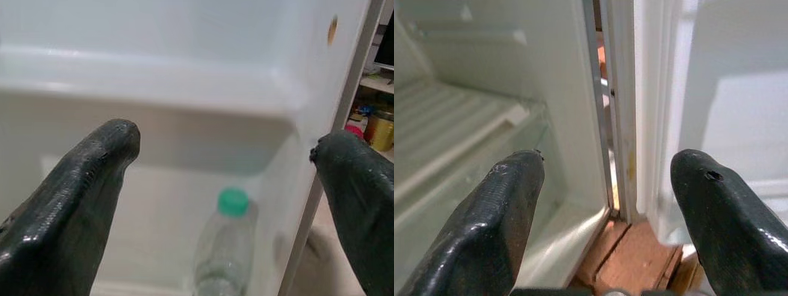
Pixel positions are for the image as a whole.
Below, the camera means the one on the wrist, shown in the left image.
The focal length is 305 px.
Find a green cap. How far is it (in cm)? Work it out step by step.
Location: (232, 202)
Endpoints: (217, 202), (248, 202)
Span in pixels = 248 − 217 = 31 px
Real span ≈ 3.0 cm
Depth = focal length × real span / span in pixels = 305 × 3.0 / 31 = 29.5 cm
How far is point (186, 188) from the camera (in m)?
0.32
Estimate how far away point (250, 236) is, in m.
0.31
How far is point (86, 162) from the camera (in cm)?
7.2
